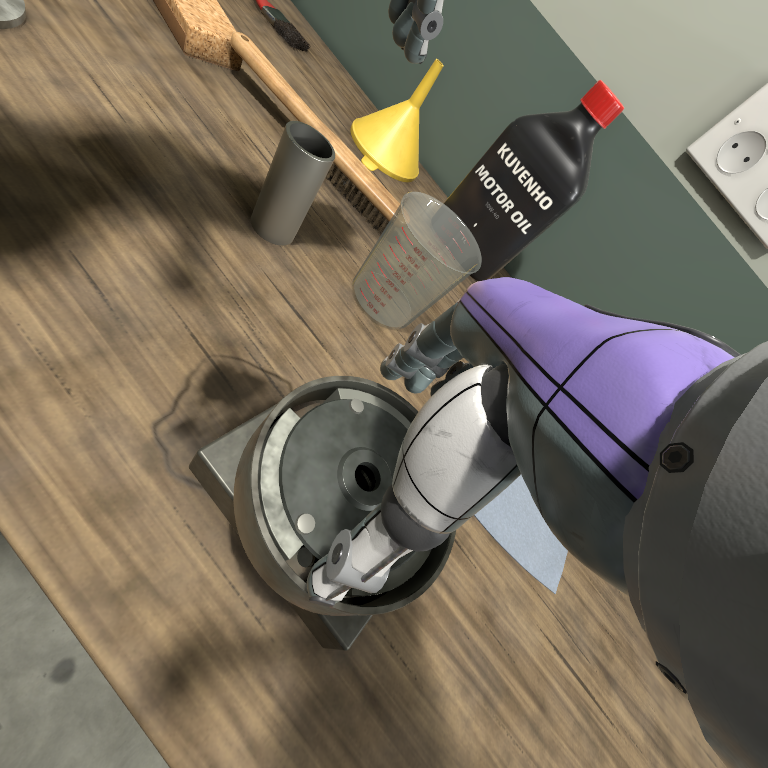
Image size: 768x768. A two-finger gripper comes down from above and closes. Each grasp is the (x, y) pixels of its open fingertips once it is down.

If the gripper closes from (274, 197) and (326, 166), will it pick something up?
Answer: Yes

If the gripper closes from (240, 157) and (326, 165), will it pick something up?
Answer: Yes

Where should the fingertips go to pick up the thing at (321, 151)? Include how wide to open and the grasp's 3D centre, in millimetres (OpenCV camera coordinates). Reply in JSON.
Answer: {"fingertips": [[259, 151], [331, 197]], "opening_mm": 63, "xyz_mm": [-71, -171, 308]}

